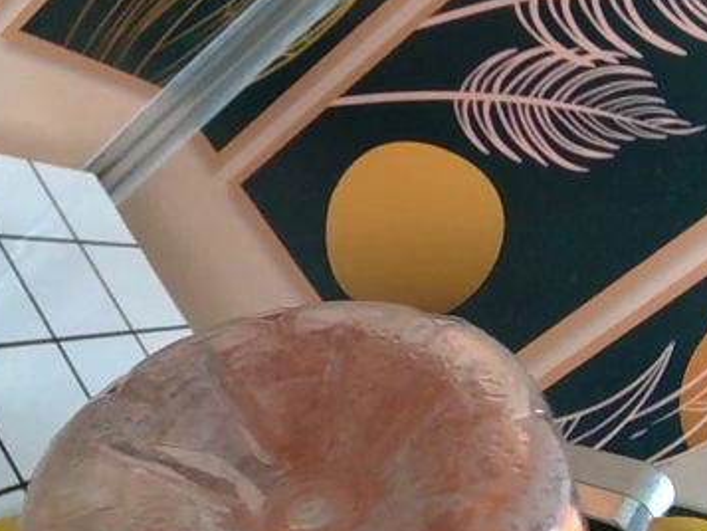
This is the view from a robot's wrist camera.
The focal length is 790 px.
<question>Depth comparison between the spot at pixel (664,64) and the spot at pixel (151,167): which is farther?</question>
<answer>For the spot at pixel (664,64) versus the spot at pixel (151,167), the deeper object is the spot at pixel (151,167).</answer>
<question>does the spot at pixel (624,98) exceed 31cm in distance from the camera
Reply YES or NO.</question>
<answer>YES</answer>
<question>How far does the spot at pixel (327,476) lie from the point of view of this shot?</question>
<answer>In this image, the depth of the spot at pixel (327,476) is roughly 7.5cm.</answer>
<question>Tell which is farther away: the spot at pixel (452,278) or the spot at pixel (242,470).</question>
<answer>Between the spot at pixel (452,278) and the spot at pixel (242,470), the object deeper in the scene is the spot at pixel (452,278).</answer>
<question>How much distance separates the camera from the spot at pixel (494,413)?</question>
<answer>Along the camera's viewing axis, the spot at pixel (494,413) is 7.9cm out.</answer>
